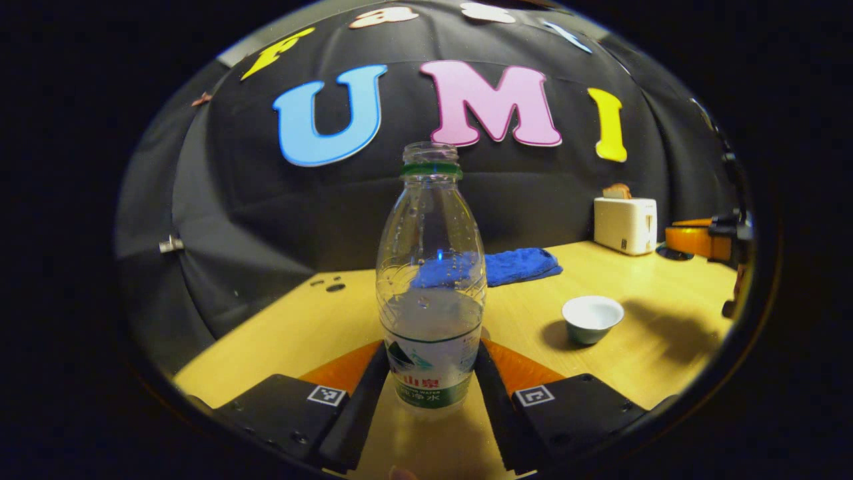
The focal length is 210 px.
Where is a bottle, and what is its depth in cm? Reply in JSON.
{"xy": [430, 259], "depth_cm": 9.2}
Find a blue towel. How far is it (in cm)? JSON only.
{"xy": [525, 264], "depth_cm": 40.3}
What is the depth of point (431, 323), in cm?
9.1
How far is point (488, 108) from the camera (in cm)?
39.1
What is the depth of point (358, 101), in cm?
37.6
